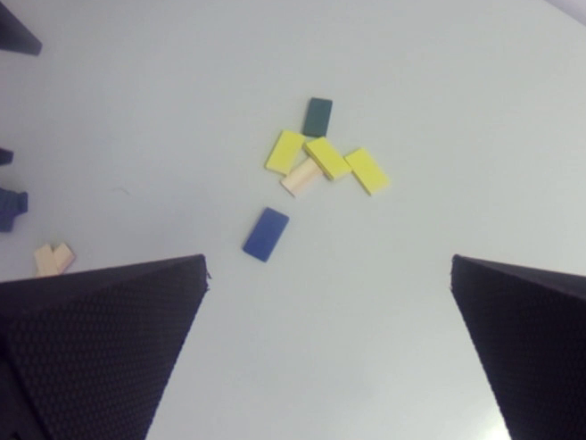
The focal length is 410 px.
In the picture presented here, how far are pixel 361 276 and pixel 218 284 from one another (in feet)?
0.370

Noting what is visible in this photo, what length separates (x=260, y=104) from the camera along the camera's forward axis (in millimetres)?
379

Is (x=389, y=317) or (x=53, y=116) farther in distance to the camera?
(x=53, y=116)

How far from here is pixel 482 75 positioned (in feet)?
1.265

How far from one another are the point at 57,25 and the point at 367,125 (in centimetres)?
44.4

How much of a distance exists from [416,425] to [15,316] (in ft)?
0.971

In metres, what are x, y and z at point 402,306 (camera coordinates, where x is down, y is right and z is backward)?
(0.069, 0.083, -0.306)

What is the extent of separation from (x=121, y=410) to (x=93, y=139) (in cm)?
36.4

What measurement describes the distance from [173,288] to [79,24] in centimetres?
51.3

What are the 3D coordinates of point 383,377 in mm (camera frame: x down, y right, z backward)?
(120, 64, -287)

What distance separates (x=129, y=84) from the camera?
399mm

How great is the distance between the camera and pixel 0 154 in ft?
0.567

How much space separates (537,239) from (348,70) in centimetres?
24.9

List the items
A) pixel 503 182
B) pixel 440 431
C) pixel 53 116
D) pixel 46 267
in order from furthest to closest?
pixel 53 116 → pixel 503 182 → pixel 46 267 → pixel 440 431

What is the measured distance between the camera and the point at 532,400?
6.7cm

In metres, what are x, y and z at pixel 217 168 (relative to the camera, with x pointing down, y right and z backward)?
(-0.045, -0.067, -0.356)

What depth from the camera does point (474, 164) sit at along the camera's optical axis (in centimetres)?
34.8

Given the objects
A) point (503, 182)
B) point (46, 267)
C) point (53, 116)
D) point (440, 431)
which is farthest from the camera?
point (53, 116)

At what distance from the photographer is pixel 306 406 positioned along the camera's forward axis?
0.283 meters

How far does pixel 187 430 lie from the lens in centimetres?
27.7

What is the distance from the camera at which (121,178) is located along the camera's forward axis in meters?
0.356

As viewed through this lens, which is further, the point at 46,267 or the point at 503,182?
the point at 503,182

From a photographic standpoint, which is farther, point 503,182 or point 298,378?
point 503,182
